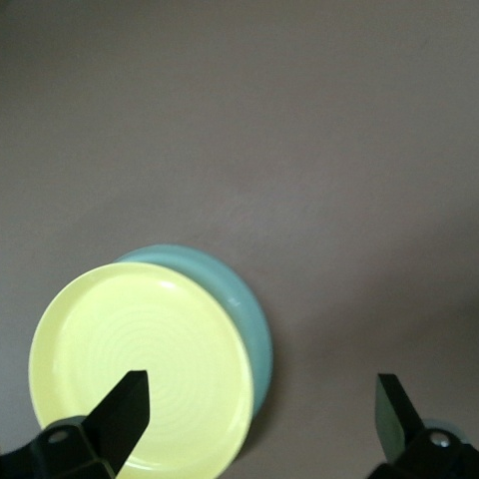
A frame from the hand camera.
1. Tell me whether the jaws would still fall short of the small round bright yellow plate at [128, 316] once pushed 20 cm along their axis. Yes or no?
No
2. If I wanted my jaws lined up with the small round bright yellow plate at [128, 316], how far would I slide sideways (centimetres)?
The left/right gap between the gripper fingers and the small round bright yellow plate at [128, 316] measures 11.7 cm to the left.
